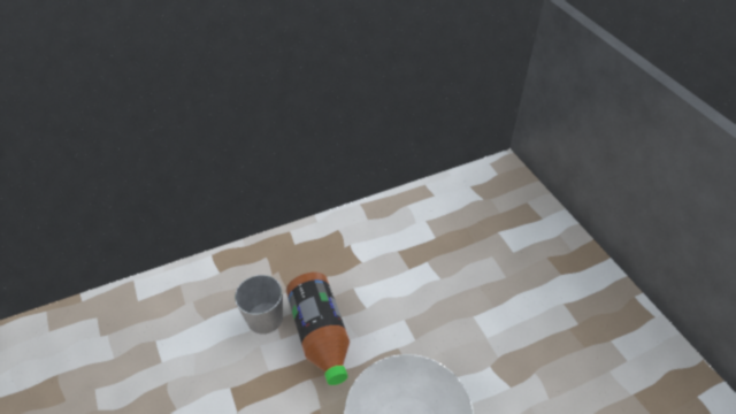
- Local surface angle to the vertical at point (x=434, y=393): 51 degrees
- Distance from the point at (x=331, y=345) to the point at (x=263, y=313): 0.111 m
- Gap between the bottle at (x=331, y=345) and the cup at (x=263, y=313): 0.009 m
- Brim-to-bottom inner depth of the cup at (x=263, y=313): 0.066 m
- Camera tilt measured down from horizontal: 48 degrees
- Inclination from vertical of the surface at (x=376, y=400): 53 degrees
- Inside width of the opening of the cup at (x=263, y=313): 0.067 m
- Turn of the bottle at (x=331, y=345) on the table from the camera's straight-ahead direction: 18 degrees
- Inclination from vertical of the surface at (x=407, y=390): 55 degrees
